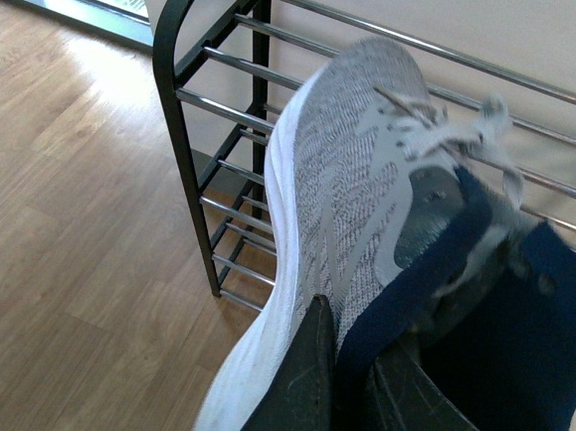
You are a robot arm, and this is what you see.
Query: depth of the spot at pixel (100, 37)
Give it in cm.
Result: 104.3 cm
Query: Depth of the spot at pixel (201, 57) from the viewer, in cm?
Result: 32.9 cm
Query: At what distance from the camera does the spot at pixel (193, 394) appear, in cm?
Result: 63.1 cm
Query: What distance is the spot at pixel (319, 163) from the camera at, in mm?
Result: 136 mm
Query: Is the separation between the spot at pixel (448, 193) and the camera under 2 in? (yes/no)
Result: no
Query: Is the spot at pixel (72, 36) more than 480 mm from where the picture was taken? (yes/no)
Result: yes
